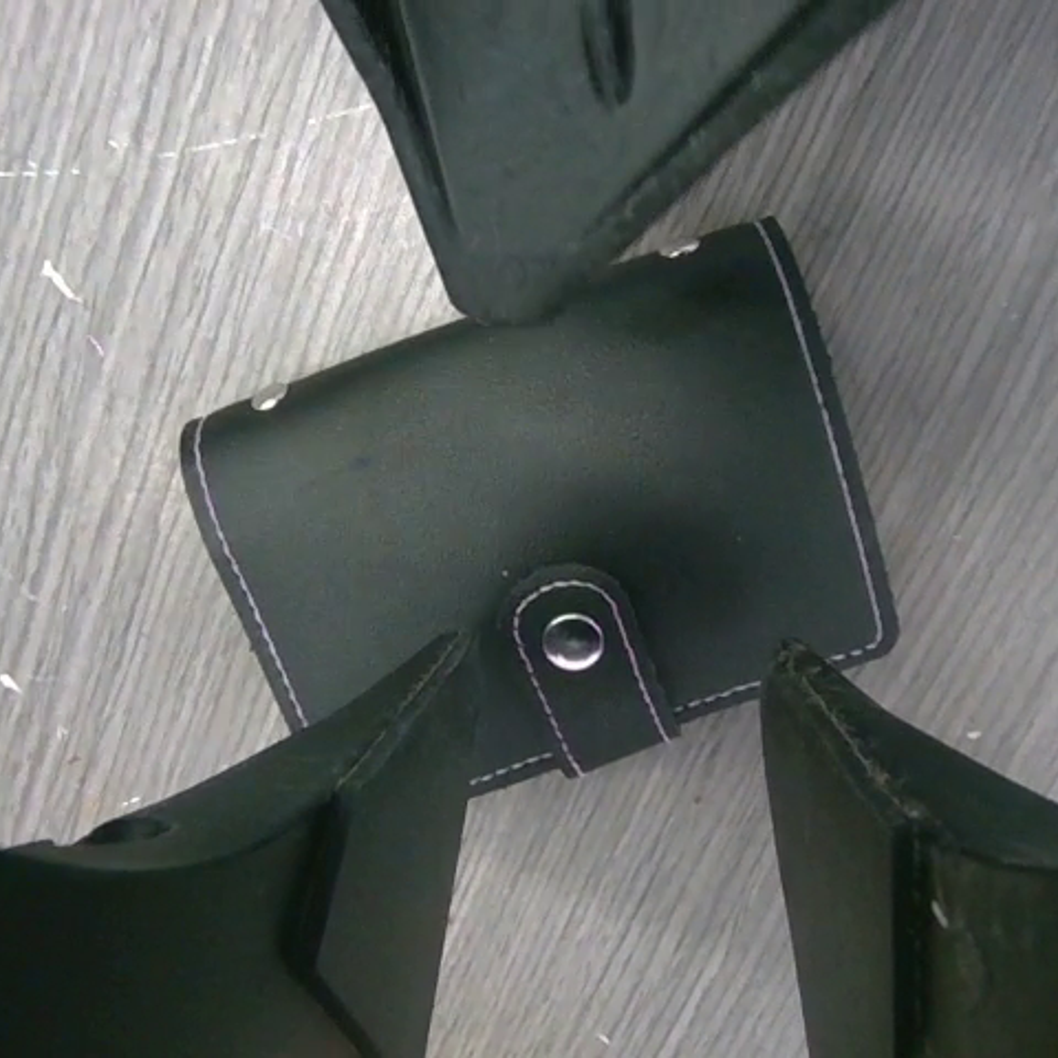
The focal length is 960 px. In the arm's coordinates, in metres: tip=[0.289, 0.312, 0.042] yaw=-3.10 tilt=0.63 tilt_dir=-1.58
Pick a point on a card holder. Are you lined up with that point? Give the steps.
Card holder: at (547, 508)
Spot straight below the gripper: (612, 647)
Offset right in the image ≈ -0.010 m
Offset up in the image ≈ 0.021 m
Image right, in the arm's axes = (cos(yaw), sin(yaw)) = (cos(-3.10), sin(-3.10)) = (-0.999, -0.042)
Image up, in the arm's axes = (-sin(yaw), cos(yaw)) = (0.042, -0.999)
Move = offset right * image right + offset up * image up = -0.010 * (-0.999, -0.042) + 0.021 * (0.042, -0.999) = (0.011, -0.021) m
Target = tip + move = (0.289, 0.312) + (0.011, -0.021) = (0.300, 0.291) m
Distance to move = sqrt(0.011^2 + (-0.021)^2) = 0.024 m
Lined up (within 0.02 m)? 0.024 >= 0.02, so no
